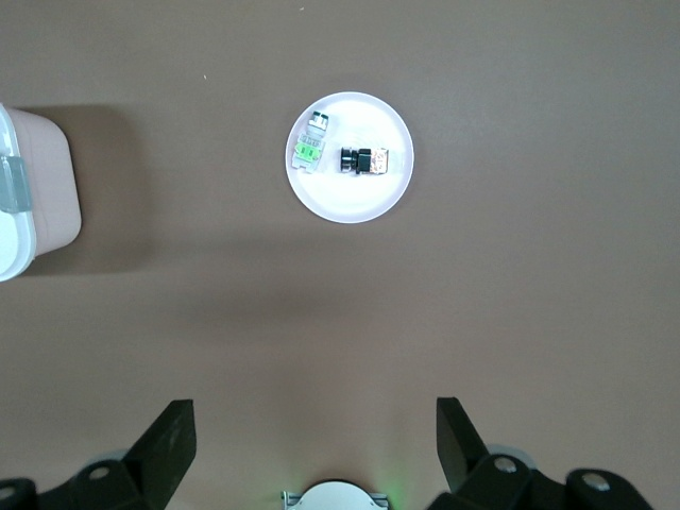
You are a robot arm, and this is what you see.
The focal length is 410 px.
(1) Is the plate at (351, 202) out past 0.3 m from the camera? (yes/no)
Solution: yes
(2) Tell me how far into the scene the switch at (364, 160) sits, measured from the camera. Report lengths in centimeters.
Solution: approx. 58.6 cm
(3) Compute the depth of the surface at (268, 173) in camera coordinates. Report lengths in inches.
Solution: approx. 24.2 in
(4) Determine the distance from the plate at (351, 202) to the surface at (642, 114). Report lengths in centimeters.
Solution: approx. 42.6 cm
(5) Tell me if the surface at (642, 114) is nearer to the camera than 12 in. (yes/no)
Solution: no
